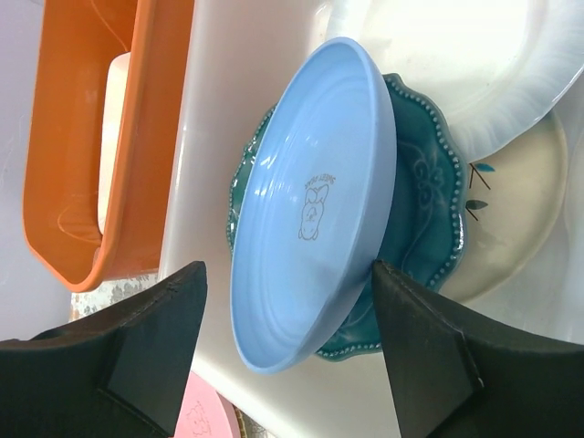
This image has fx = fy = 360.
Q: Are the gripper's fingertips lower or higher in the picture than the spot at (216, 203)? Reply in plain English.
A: In the picture, the gripper's fingertips appear lower than the spot at (216, 203).
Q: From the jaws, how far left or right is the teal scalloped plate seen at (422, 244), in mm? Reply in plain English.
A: Measured left/right from the fingertips, the teal scalloped plate seen at (422, 244) sits 71 millimeters to the right.
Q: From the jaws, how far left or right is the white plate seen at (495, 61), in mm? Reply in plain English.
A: Measured left/right from the fingertips, the white plate seen at (495, 61) sits 127 millimeters to the right.
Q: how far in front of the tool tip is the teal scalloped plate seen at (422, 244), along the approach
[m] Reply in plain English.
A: The approach depth from the fingertips to the teal scalloped plate seen at (422, 244) is about 0.034 meters.
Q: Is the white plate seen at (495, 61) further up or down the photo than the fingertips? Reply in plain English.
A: In the photo, the white plate seen at (495, 61) appears further up.
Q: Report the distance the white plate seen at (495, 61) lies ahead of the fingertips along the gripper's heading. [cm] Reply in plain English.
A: The forward offset of the white plate seen at (495, 61) from the gripper's fingertips along the gripper's pointing direction is 13.7 centimeters.
